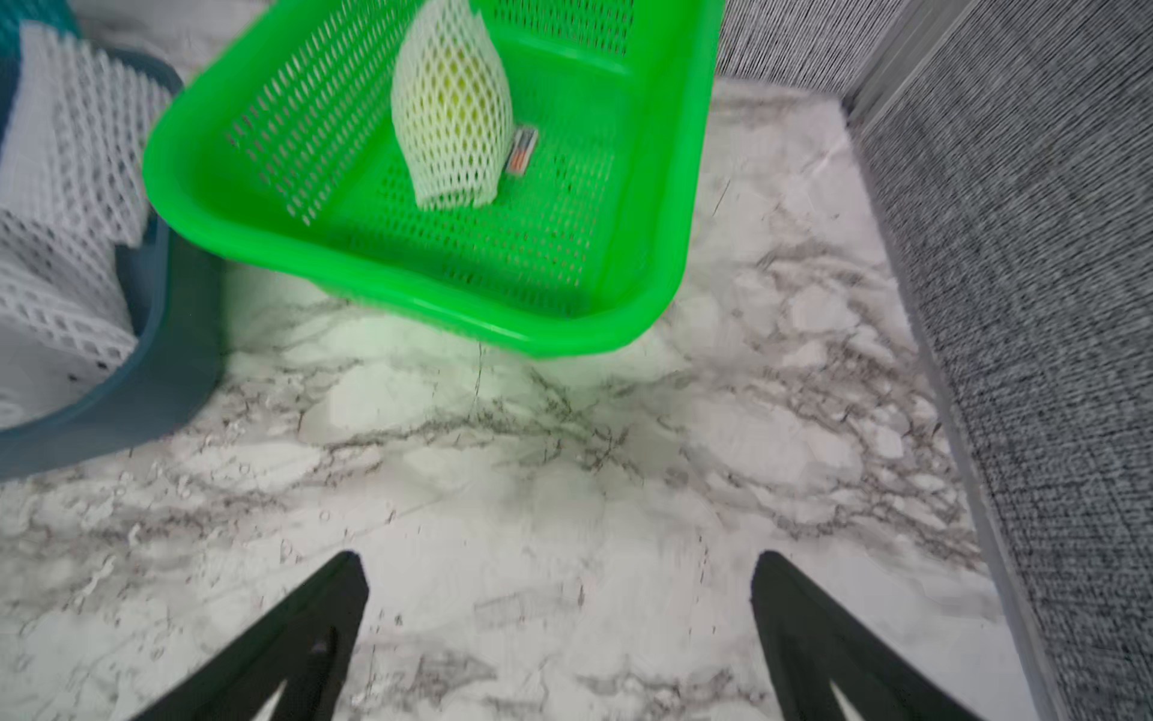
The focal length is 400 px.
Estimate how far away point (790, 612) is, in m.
0.08
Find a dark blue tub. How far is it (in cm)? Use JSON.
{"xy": [155, 387], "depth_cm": 19.6}
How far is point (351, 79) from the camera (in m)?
0.29
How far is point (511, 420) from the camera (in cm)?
25.5
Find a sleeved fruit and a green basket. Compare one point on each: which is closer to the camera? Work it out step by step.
Sleeved fruit: at (451, 103), depth ≈ 26.6 cm
Green basket: at (437, 305), depth ≈ 17.7 cm
Depths: 17.7 < 26.6
Answer: green basket
